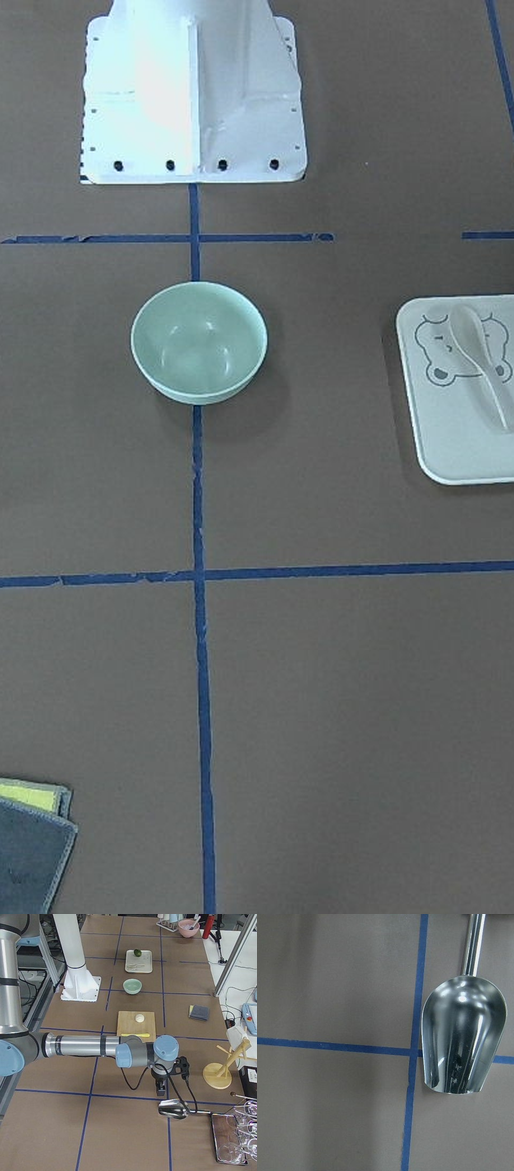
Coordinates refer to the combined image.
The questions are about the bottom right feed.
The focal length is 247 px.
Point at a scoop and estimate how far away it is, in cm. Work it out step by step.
Pixel: (464, 1034)
Opposite edges: (424, 1003), (505, 1003)
Apparent span = 505 - 424 = 81 px
Physical span ≈ 9.2 cm
Distance = focal length × physical span / apparent span = 247 × 9.2 / 81 = 28.1 cm
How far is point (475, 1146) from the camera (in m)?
0.325
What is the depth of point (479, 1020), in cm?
29.0
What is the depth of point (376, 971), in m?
0.339
